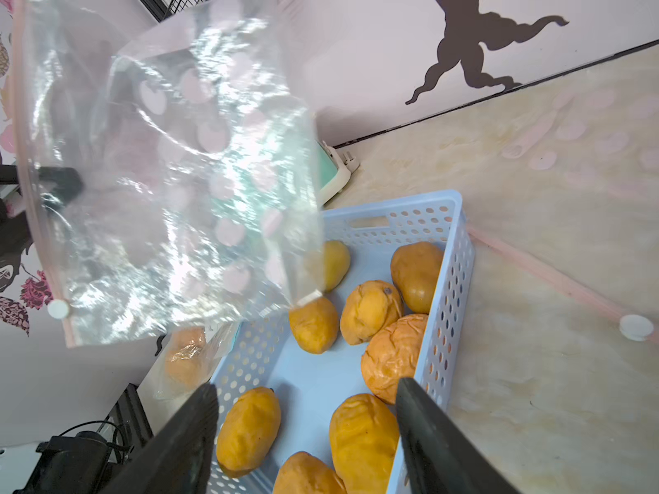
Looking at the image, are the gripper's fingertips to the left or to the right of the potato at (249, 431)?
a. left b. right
b
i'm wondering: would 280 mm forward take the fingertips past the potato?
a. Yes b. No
a
